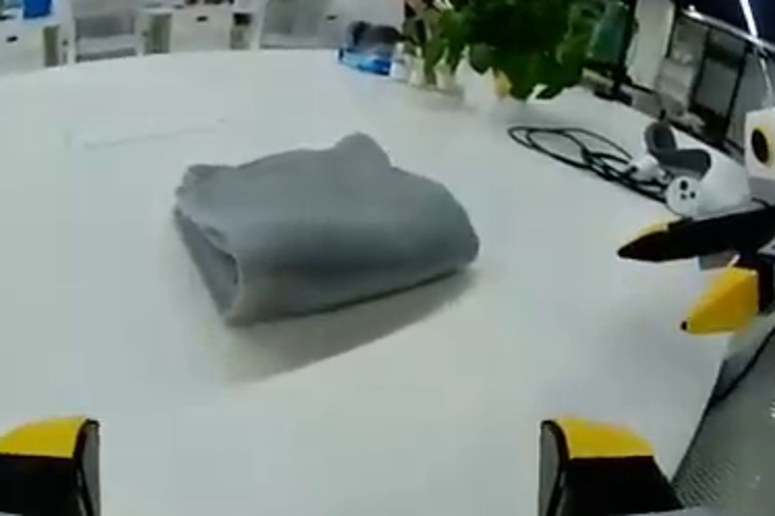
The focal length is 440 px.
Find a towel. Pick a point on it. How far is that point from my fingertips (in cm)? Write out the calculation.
Where the fingertips would meet: pixel (329, 396), depth: about 12.4 cm
Towel: pixel (324, 224), depth: about 25.5 cm
Ahead = object depth - fingertip depth = 25.5 - 12.4 = 13.1 cm
Right of the fingertips: about -0.5 cm
Down from the fingertips: about -5.2 cm
Straight-line distance = sqrt(ahead^2 + right^2 + down^2) = sqrt(13.1^2 + (-0.5)^2 + (-5.2)^2) = 14.1 cm
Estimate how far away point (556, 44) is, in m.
0.650
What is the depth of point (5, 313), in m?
0.221
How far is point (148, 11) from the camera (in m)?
2.323
